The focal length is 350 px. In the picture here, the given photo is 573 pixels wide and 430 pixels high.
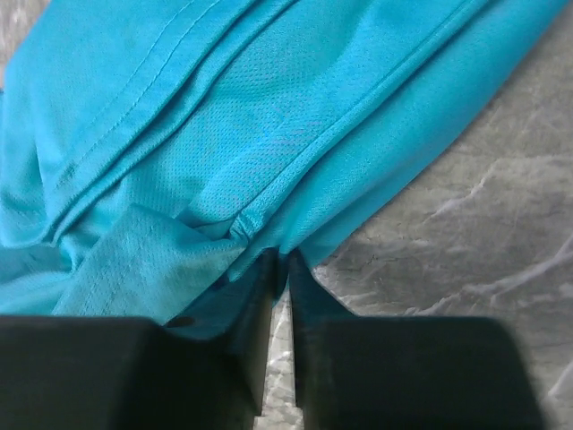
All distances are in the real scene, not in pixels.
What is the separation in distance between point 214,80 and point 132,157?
0.155ft

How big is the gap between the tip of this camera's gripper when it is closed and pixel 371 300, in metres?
0.043

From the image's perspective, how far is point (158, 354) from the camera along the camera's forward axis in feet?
0.126

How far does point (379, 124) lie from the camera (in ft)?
0.378

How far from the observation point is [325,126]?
0.116m

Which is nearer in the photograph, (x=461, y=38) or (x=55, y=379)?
(x=55, y=379)

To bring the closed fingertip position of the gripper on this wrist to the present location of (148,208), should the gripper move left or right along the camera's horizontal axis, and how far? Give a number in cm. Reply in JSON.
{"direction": "left", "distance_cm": 5.4}

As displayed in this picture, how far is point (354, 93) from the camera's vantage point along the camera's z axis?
111 millimetres

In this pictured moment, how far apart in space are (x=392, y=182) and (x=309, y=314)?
6.8 centimetres

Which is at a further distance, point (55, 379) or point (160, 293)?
point (160, 293)

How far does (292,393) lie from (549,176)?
15.1 cm

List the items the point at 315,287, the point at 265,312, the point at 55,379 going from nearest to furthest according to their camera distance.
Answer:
the point at 55,379, the point at 315,287, the point at 265,312

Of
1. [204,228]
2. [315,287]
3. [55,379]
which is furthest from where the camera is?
[204,228]

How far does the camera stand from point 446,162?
12.7 cm

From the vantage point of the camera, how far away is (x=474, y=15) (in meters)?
0.102

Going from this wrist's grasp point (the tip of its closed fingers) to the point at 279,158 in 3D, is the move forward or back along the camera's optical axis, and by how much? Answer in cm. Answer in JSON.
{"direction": "back", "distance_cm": 2.7}

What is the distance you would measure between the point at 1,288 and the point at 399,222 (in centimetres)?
19.8

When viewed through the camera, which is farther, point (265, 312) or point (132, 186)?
point (132, 186)

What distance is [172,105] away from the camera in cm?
13.0

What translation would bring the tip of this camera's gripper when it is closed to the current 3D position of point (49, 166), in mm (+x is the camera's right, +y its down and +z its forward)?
(-101, -39, 3)

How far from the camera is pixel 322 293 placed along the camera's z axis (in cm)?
9.5

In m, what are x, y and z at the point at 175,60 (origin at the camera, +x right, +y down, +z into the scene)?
(-0.042, -0.054, 0.123)

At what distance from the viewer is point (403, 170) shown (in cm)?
12.4

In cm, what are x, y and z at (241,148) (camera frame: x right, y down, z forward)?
(-1.9, -2.4, 12.9)

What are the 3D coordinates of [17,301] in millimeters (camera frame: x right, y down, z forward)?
(-137, 44, 172)

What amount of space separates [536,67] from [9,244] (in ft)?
0.780
